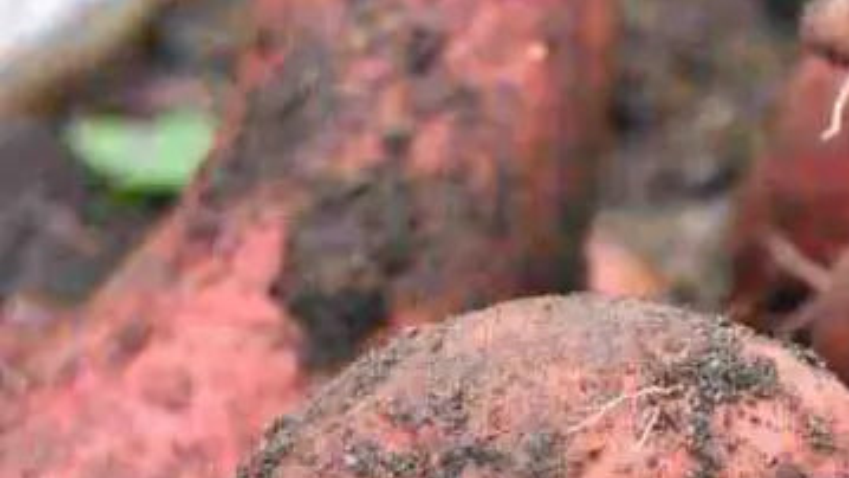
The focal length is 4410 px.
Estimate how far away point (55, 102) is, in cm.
108.6
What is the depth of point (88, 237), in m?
1.028
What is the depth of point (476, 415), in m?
0.758
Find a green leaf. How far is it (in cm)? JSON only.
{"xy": [143, 150], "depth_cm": 105.2}
